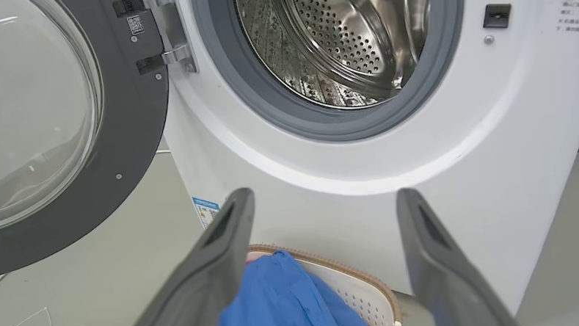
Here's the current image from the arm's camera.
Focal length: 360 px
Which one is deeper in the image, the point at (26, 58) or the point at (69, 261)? The point at (69, 261)
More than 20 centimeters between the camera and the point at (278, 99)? Yep
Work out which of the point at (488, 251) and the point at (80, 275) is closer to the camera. The point at (488, 251)
